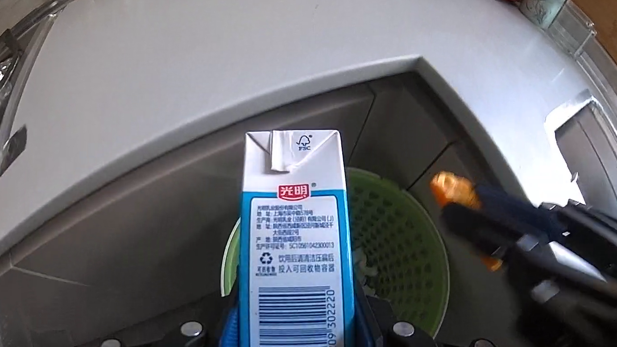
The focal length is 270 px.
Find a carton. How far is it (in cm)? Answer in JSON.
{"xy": [296, 308], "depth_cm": 8.7}
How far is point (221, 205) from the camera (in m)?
0.32
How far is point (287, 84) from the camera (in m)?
0.18
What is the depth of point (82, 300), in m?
0.35
